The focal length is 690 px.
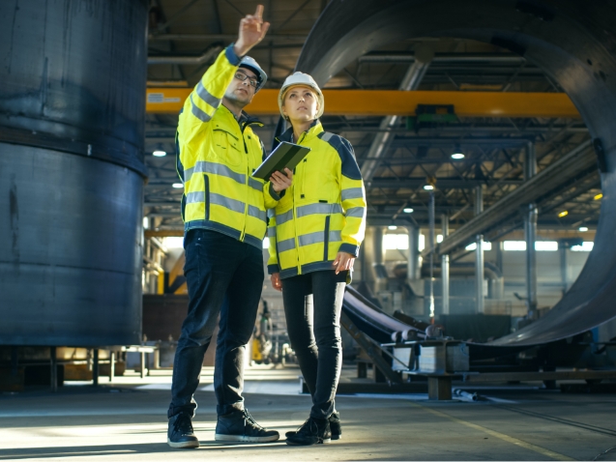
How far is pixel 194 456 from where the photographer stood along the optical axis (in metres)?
2.24

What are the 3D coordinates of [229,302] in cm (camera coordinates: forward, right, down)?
(284, -32, 29)

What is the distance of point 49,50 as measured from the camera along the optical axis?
5.91 metres

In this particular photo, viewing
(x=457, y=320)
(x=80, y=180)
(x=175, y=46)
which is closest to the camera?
(x=80, y=180)

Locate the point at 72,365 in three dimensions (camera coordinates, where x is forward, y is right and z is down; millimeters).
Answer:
(8466, -2896, 1656)

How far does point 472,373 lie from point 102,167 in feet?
12.1

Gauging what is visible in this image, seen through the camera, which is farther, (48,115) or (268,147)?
(268,147)

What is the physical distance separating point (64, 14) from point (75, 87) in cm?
63

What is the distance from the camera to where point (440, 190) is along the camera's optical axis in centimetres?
2642

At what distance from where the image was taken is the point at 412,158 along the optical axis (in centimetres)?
2139

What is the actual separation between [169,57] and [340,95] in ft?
11.2

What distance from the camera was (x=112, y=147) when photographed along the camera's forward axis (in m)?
6.40

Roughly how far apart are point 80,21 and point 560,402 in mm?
5009

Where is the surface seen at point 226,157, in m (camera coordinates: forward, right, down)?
(2.78, -0.33, -0.30)

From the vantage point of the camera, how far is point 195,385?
8.65ft

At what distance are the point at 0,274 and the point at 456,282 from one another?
27.0 metres

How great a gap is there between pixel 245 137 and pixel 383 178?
21935 millimetres

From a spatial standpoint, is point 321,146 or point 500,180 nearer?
point 321,146

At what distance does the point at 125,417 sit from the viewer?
12.5 feet

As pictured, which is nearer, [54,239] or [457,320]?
[54,239]

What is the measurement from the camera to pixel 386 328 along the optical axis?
6295 millimetres

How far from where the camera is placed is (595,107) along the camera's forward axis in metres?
6.58

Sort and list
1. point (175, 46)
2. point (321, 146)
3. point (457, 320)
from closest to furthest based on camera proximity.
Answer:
point (321, 146) < point (175, 46) < point (457, 320)
